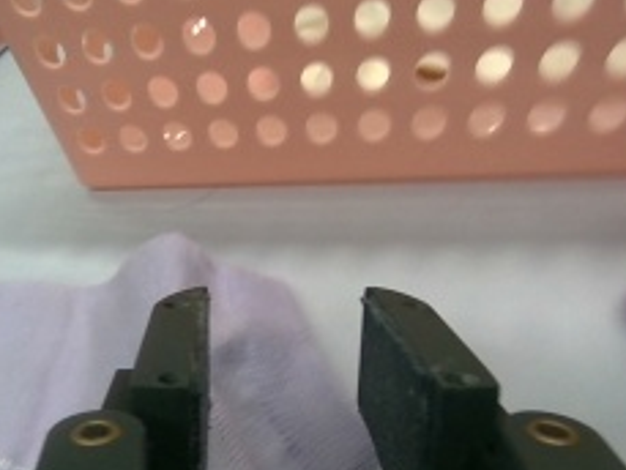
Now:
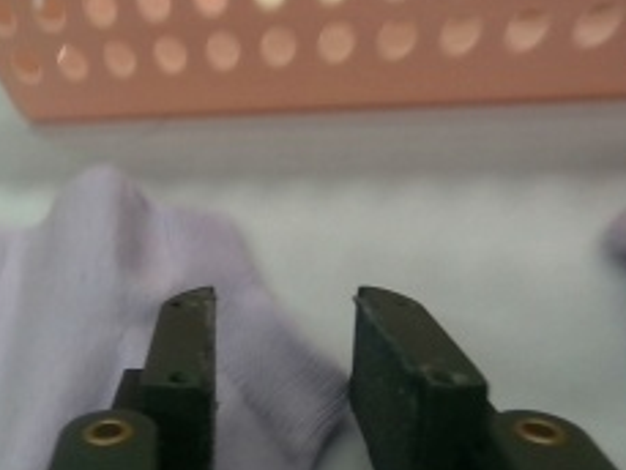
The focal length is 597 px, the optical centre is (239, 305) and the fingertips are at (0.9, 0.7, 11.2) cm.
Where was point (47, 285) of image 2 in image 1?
[115, 341]
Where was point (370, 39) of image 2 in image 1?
[405, 122]
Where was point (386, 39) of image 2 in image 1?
[420, 122]
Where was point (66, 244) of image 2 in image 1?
[132, 303]
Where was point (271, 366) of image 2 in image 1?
[316, 421]
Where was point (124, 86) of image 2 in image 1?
[179, 159]
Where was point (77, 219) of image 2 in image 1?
[146, 277]
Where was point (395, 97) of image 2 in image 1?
[426, 171]
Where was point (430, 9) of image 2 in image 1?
[459, 97]
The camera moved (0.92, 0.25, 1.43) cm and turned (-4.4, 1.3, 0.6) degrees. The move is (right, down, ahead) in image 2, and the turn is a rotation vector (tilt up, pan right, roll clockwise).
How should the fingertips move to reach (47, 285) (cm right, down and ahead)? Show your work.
In image 1: (115, 341)
Lens distortion: small
Corrected for the turn = (115, 341) rotated by (4.4, -1.3, -0.6) degrees = (101, 297)
Shift in x = 101 - 47 = 54 px
Pixels from centre = 101 - 239 = -138 px
Depth = (focal length * move right - pixels from centre * move ahead) / shift = (597 * 0.92 - (-138) * 1.43) / 54 = (549.24 - (-197.34)) / 54 = 746.58 / 54 = 13.8 cm
Right of the camera = (x - centre x) * depth / focal length = (47 - 239) * 13.8 / 597 = -4.4 cm
Down from the camera = (y - centre y) * depth / focal length = (285 - 305) * 13.8 / 597 = -0.5 cm
From the fingertips = (right, down, depth) - fingertips = (-4.4, -0.5, 13.8) - (0.9, 0.7, 11.2) = (-5.3, -1.2, 2.6) cm
If I closed now, would that point be between the fingertips? no
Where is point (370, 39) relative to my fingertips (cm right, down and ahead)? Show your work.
In image 1: (405, 122)
Lens distortion: small
Corrected for the turn = (405, 122) rotated by (4.4, -1.3, -0.6) degrees = (393, 70)
Shift in y = 70 - 39 = 31 px
Pixels from centre = 70 - 305 = -235 px
Depth = (focal length * move down - pixels from centre * move ahead) / shift = (597 * 0.25 - (-235) * 1.43) / 31 = (149.25 - (-336.05)) / 31 = 485.3 / 31 = 15.7 cm
Right of the camera = (x - centre x) * depth / focal length = (370 - 239) * 15.7 / 597 = 3.4 cm
Down from the camera = (y - centre y) * depth / focal length = (39 - 305) * 15.7 / 597 = -7.0 cm
From the fingertips = (right, down, depth) - fingertips = (3.4, -7.0, 15.7) - (0.9, 0.7, 11.2) = (2.5, -7.7, 4.5) cm
If I closed now, would that point be between the fingertips? no
